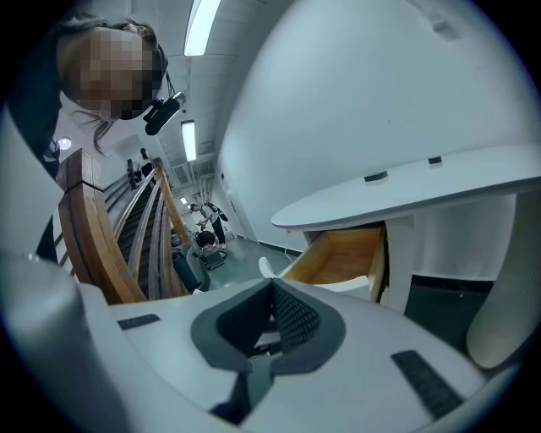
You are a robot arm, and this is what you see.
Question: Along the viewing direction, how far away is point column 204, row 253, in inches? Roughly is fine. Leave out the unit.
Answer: 90

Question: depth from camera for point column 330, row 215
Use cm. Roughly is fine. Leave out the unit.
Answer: 24

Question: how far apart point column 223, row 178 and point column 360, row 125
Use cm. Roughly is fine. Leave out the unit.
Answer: 315

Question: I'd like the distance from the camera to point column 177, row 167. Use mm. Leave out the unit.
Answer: 2715

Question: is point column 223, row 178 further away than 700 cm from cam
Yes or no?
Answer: no

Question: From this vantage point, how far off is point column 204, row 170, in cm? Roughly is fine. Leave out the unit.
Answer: 372

